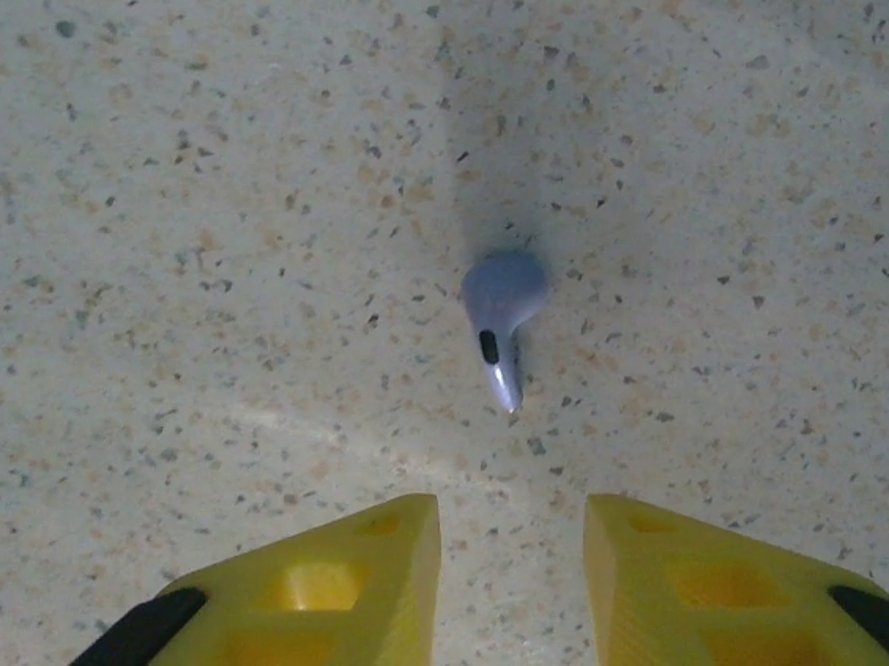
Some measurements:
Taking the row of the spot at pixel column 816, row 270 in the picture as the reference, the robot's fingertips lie below it.
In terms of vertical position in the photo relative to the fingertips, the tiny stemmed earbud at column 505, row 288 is further up.
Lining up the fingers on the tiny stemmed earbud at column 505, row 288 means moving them 0.1 cm to the left and 2.3 cm up.
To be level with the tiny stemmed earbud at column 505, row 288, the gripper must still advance 3.4 cm.
